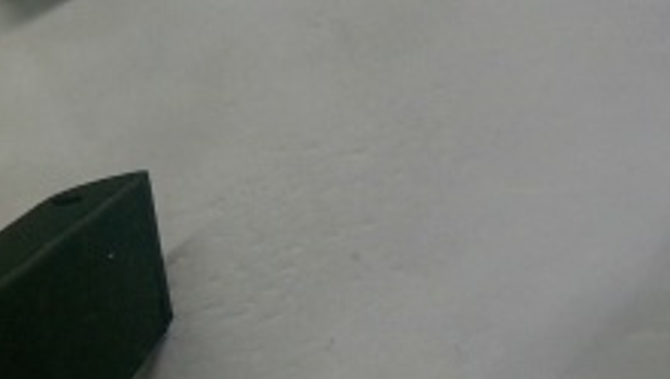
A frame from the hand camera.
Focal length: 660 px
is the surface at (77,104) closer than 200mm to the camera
Yes

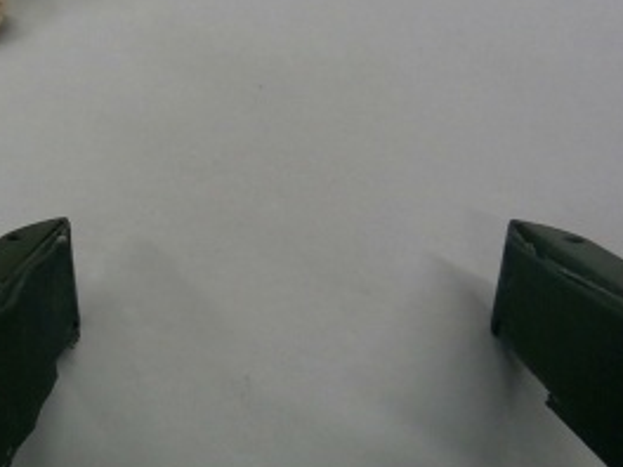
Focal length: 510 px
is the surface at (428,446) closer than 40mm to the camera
No

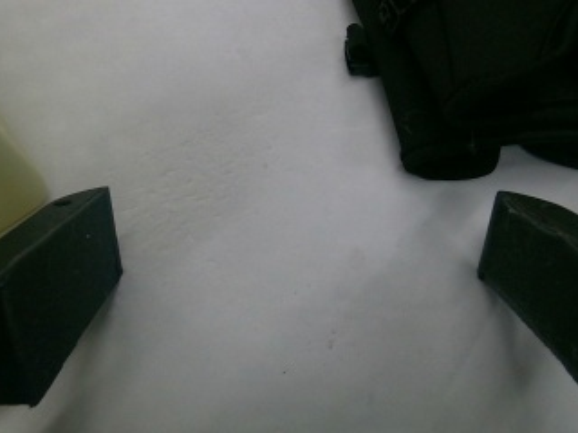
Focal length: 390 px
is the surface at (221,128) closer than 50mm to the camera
No

